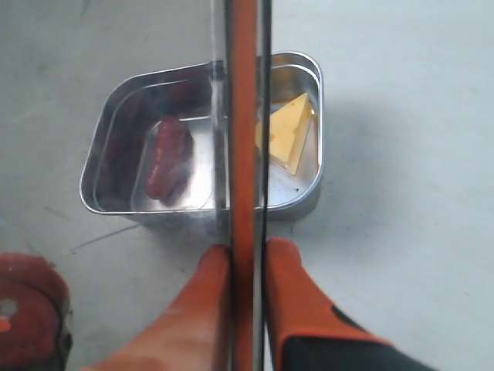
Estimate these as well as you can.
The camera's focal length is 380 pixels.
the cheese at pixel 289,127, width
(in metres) 0.033 m
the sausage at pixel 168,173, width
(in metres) 0.036 m
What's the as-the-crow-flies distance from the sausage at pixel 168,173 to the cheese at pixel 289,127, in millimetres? 131 mm
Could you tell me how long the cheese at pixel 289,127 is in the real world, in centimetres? 6.2 cm
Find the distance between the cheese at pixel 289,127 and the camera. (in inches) 13.1 in
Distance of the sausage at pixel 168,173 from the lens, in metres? 0.380 m
